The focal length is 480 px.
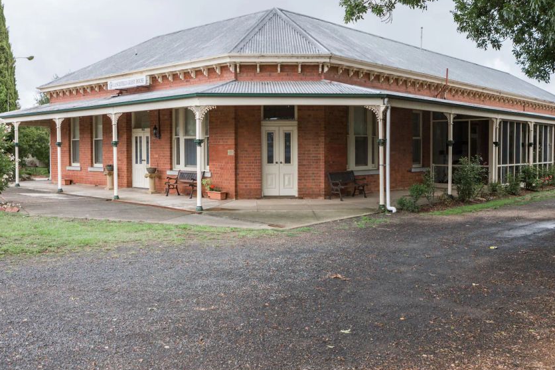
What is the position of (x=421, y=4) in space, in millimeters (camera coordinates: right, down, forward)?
(3426, -4295, 11061)

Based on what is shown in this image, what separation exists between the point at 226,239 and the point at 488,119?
1396cm

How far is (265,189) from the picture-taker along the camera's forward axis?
1542cm

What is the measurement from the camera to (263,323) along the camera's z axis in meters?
4.74

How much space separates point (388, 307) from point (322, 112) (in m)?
10.5

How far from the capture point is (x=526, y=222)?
439 inches

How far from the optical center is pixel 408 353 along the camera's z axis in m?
4.02

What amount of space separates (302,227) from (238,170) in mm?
5168

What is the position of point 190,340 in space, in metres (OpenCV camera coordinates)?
(-0.76, 1.38, 4.34)

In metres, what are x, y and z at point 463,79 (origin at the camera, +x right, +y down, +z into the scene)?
(9.32, -5.31, 23.37)

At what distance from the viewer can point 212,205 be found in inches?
544

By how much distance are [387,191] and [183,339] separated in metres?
9.02

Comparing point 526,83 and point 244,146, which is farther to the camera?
point 526,83

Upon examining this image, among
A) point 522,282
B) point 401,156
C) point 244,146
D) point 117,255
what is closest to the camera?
point 522,282

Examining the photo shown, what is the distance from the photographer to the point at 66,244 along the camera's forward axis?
853 cm

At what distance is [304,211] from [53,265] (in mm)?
6925

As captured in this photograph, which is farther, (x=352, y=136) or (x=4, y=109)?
(x=4, y=109)

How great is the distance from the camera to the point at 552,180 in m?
20.4

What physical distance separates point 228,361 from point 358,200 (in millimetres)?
11365

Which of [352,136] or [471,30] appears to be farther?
[352,136]

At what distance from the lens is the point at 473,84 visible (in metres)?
22.8

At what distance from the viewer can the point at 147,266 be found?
706 cm

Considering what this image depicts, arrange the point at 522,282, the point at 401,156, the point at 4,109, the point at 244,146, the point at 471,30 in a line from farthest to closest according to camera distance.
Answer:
the point at 4,109
the point at 401,156
the point at 244,146
the point at 471,30
the point at 522,282
